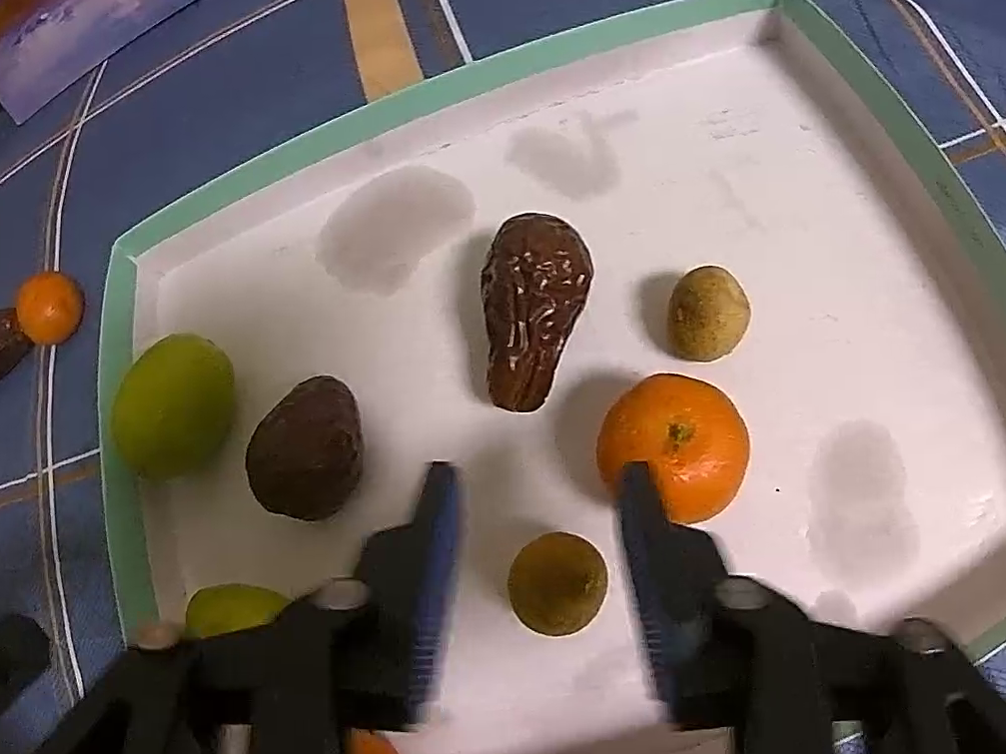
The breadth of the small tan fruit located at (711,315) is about 2.3 cm.
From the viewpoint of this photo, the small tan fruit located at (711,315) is 15.9 cm away.
